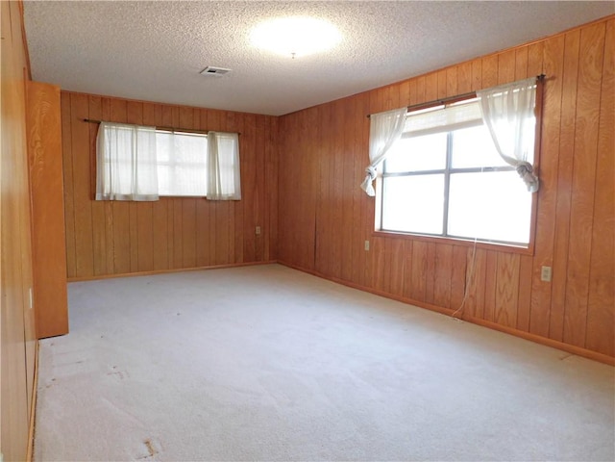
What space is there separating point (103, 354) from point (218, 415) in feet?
4.09

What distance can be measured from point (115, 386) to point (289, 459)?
1240mm

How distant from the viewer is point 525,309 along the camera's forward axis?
3.30 meters

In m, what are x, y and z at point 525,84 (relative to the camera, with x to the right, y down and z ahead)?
(1.70, -1.15, 3.21)

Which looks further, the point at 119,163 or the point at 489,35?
the point at 119,163

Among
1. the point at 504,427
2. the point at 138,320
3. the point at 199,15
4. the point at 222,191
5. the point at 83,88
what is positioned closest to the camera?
the point at 504,427

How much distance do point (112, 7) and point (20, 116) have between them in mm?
1071

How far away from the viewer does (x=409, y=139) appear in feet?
14.0

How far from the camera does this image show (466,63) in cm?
366

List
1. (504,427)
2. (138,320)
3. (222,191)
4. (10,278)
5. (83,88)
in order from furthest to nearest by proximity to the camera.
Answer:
(222,191) > (83,88) > (138,320) > (504,427) > (10,278)

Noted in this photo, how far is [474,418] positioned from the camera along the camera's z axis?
210cm

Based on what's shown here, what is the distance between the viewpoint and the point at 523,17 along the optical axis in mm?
2756

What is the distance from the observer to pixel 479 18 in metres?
2.78

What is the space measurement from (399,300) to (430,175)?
1352 mm

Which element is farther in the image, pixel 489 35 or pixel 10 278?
pixel 489 35

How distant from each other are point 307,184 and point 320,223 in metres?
0.66

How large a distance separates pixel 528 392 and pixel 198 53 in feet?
11.5

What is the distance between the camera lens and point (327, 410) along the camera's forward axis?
2.16 metres

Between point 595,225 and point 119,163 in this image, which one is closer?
point 595,225

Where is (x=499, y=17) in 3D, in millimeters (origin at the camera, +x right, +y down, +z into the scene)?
(1288, -1430, 2760)

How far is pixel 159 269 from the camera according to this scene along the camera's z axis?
5.80m

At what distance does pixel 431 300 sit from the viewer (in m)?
4.07

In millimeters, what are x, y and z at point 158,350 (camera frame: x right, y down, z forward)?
(-1076, 862, 2957)
